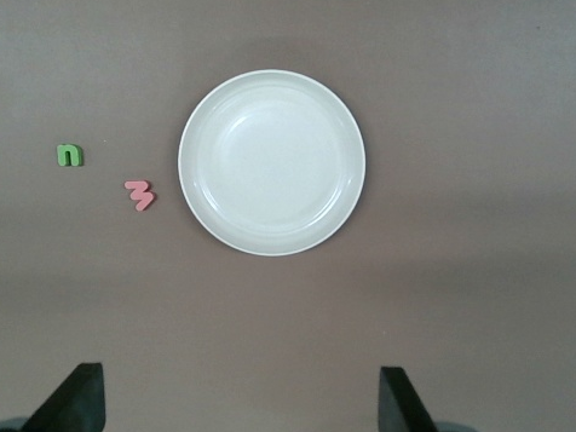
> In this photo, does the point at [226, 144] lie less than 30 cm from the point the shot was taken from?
no
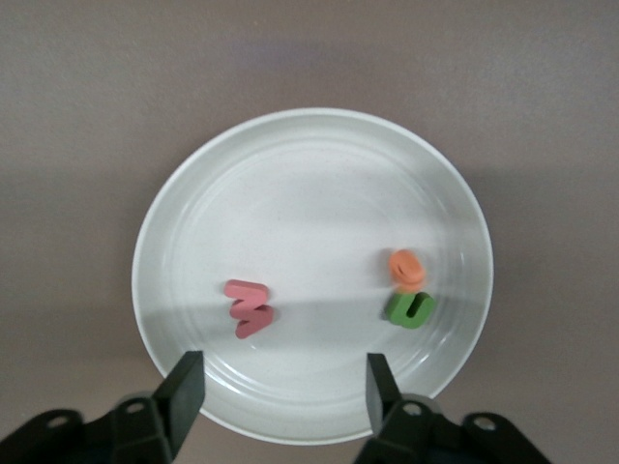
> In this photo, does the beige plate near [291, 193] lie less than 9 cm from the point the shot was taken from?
no
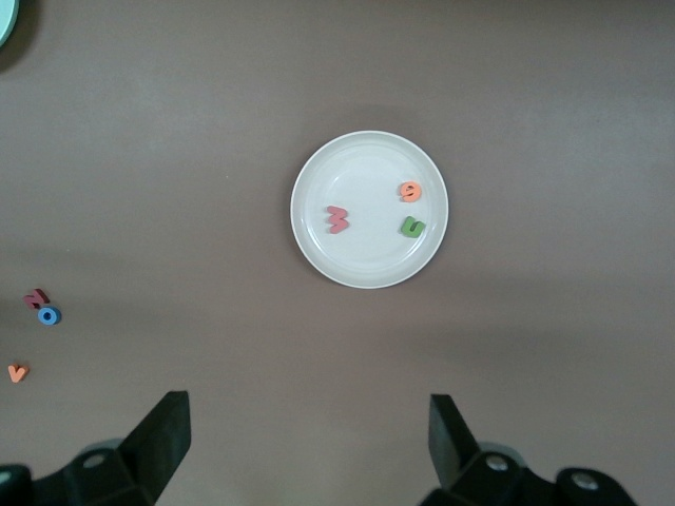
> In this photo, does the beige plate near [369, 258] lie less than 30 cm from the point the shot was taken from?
no
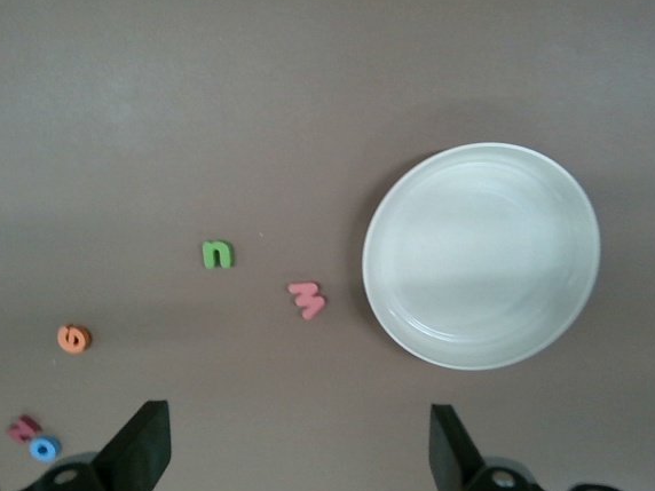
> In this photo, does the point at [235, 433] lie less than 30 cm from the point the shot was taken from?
no
